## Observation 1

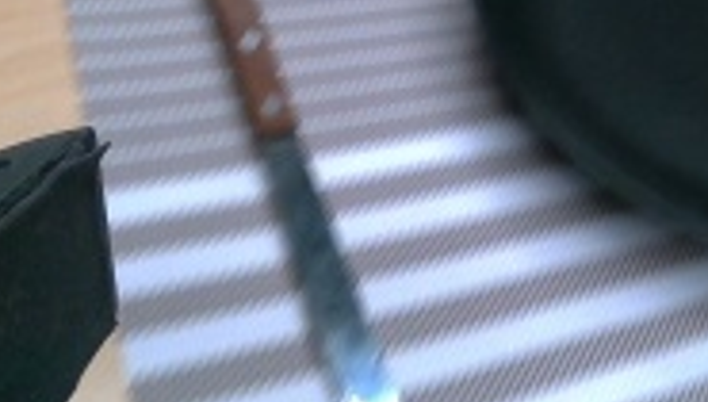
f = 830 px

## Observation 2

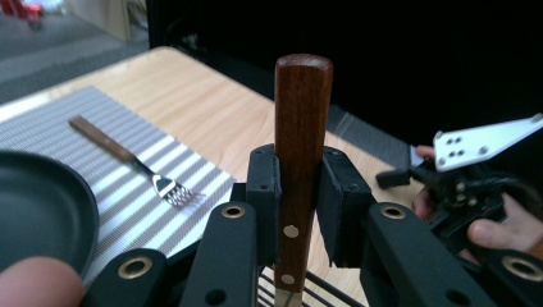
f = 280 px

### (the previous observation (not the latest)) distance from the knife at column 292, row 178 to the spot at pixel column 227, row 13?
approx. 6.8 centimetres

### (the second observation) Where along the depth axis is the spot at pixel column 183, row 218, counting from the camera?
approx. 29.3 centimetres

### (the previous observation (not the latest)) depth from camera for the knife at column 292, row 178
approx. 26.2 centimetres

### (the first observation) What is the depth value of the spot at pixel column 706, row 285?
approx. 26.2 centimetres

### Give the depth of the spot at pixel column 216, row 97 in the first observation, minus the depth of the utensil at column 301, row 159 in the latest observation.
18.5 centimetres

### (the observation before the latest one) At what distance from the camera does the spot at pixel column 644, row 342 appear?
approx. 24.8 centimetres

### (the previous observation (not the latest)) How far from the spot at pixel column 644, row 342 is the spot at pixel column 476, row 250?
approx. 5.7 centimetres

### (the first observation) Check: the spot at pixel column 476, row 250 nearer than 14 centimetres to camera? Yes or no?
no

